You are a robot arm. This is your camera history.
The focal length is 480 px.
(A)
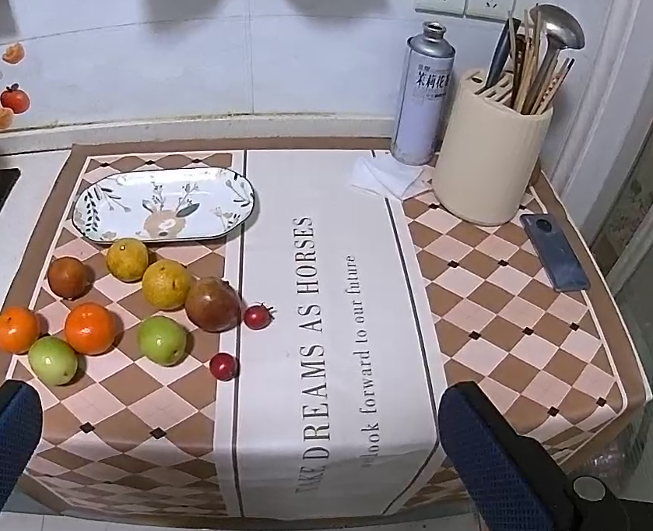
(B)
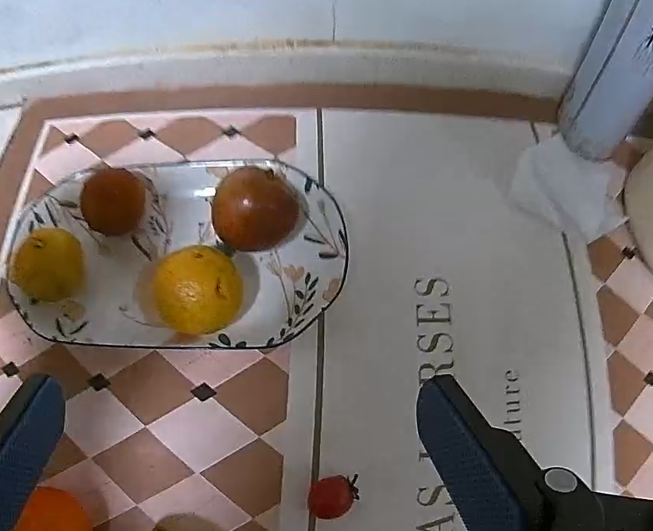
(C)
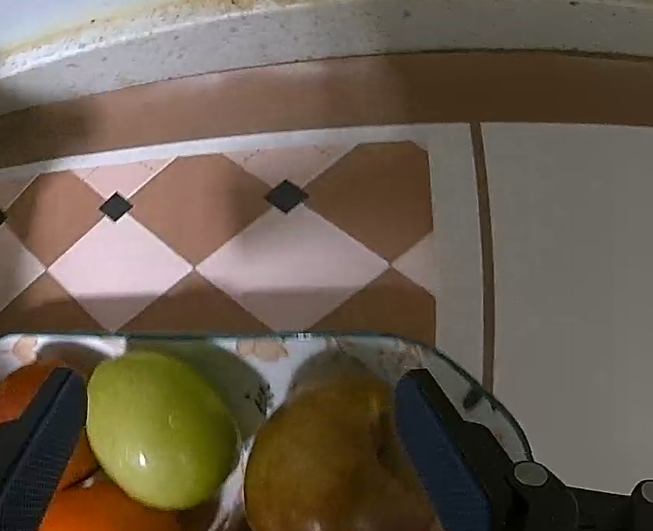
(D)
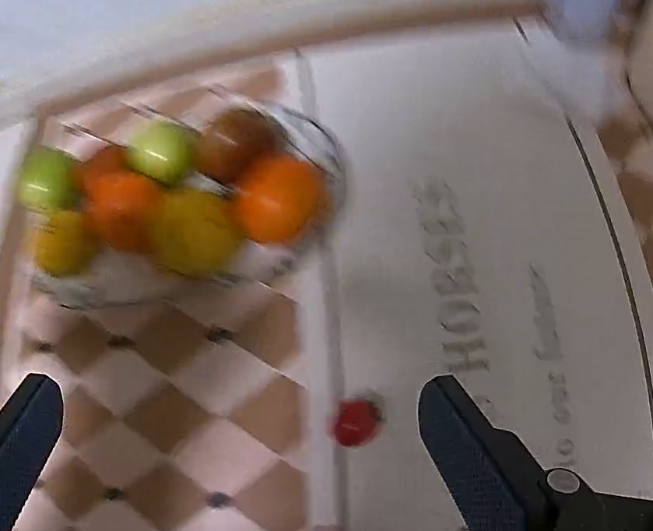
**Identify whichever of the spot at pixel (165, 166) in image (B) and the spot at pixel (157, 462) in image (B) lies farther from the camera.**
The spot at pixel (165, 166) in image (B).

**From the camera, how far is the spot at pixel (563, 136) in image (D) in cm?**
37.0cm.

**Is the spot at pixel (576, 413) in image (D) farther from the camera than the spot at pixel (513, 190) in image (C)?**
Yes.

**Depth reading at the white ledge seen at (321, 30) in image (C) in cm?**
18.5cm.

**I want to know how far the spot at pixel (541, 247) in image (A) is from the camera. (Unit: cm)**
72.2cm.

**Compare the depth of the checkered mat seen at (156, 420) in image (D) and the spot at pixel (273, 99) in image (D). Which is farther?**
The spot at pixel (273, 99) in image (D).

